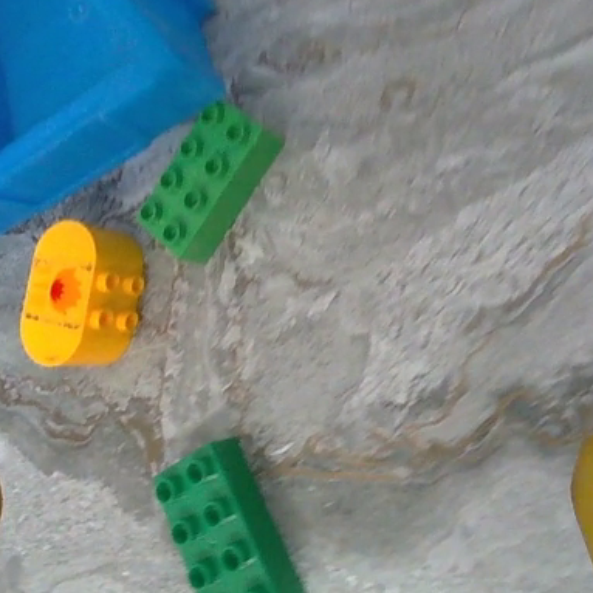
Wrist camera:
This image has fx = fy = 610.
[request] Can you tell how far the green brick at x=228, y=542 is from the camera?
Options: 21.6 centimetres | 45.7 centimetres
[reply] 21.6 centimetres
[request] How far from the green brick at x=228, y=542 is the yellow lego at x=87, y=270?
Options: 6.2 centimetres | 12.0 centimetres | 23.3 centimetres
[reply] 12.0 centimetres
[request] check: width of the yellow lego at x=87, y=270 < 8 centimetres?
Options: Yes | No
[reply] Yes
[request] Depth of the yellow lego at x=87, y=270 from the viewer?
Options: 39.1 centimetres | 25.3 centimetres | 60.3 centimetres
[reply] 25.3 centimetres
